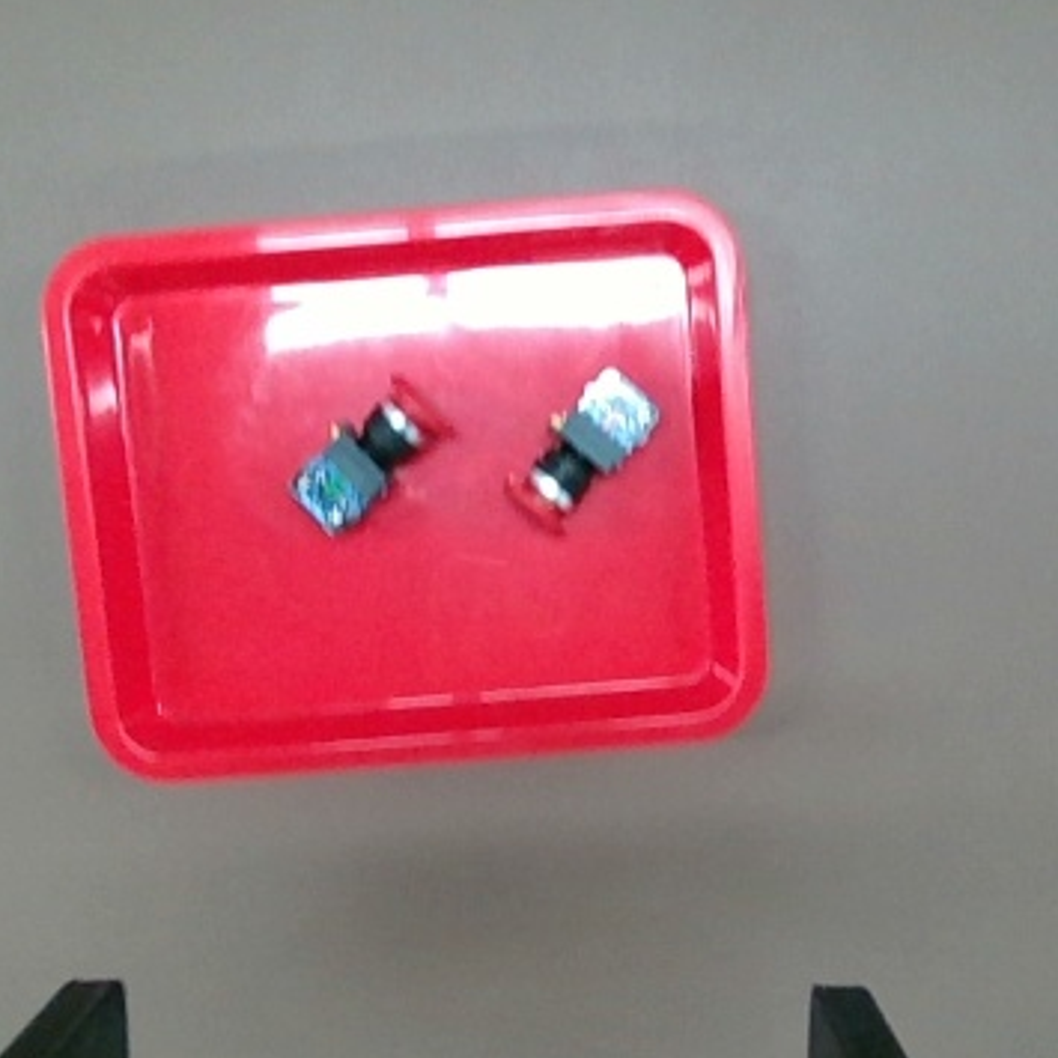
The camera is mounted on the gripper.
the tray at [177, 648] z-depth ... 587 millimeters
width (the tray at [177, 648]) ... 331 millimeters
